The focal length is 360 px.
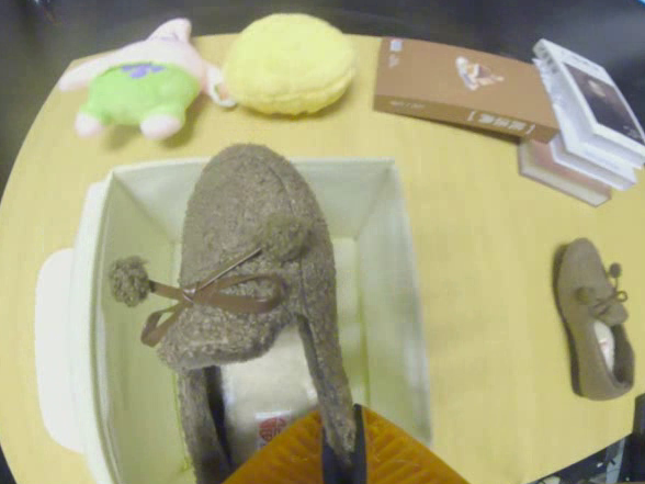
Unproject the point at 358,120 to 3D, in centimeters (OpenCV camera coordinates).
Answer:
(4.5, -19.1, 46.2)

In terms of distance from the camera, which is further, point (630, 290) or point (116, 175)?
point (630, 290)

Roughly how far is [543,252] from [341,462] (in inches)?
17.26

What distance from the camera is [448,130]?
0.473m

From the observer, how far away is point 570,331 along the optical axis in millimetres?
376

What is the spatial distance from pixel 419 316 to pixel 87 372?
19.8 centimetres

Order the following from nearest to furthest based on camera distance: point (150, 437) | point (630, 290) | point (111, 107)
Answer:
point (150, 437) → point (111, 107) → point (630, 290)

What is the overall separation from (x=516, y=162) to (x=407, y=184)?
0.630ft

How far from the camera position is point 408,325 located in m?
0.200

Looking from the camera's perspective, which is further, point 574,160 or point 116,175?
point 574,160

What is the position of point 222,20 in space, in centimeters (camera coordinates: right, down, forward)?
(-22.3, -54.8, 60.5)

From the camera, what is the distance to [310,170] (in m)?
0.242

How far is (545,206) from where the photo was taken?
44.6 centimetres

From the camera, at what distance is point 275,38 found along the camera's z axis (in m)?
0.363

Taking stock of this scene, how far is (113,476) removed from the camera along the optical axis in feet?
0.463

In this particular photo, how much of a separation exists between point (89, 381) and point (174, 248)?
209 millimetres

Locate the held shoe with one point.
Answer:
(255, 250)

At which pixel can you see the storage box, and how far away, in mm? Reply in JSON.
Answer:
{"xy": [397, 304], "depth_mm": 223}

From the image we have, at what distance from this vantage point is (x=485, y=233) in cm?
41.8

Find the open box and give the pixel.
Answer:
[100, 304]
